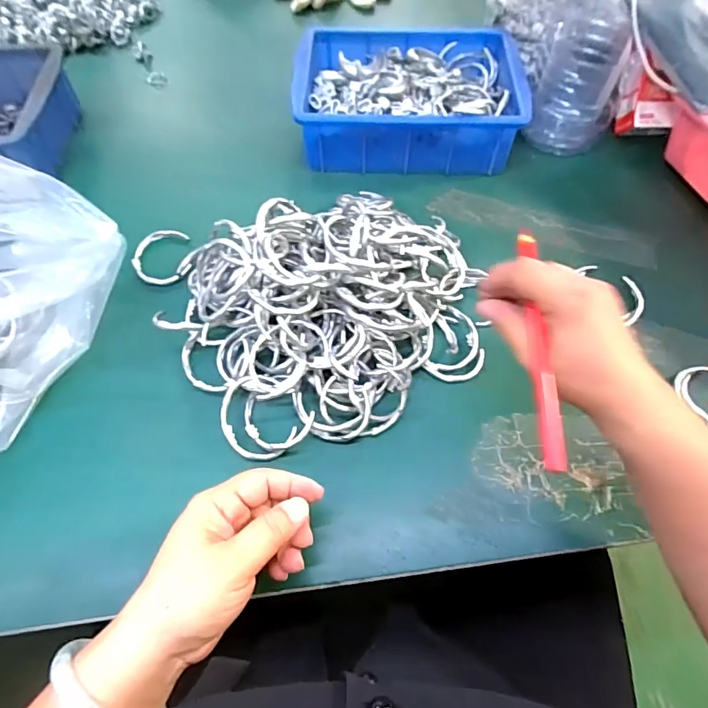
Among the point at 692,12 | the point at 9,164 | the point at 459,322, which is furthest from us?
the point at 692,12

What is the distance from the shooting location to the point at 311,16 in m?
0.698

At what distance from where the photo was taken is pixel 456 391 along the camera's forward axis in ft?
1.271

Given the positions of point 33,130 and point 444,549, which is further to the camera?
point 33,130

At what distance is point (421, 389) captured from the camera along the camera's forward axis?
386 mm

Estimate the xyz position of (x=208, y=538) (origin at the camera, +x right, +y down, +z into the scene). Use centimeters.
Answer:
(-8.0, 10.1, 25.1)

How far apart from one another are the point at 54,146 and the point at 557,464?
0.591 meters

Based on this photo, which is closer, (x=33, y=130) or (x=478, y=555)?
(x=478, y=555)

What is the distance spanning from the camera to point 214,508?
0.864 ft

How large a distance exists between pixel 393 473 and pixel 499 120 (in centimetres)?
36.2

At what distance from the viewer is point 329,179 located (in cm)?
53.2

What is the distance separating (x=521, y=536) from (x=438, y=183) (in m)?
0.376

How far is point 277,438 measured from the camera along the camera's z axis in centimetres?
35.8

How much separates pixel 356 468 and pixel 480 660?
0.656 ft

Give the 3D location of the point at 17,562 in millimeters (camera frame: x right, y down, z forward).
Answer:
(-236, 146, 322)

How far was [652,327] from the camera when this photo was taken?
0.413m

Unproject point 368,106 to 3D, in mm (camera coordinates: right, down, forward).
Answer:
(15, -254, 473)

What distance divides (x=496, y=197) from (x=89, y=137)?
19.10 inches

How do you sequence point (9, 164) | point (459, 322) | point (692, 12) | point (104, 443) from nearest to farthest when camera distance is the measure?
1. point (9, 164)
2. point (104, 443)
3. point (459, 322)
4. point (692, 12)

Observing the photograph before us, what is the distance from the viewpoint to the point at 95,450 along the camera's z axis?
36.4 cm

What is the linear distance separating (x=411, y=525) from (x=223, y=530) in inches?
5.52

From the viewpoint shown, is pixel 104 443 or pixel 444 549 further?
pixel 104 443

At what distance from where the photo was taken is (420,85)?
481 millimetres
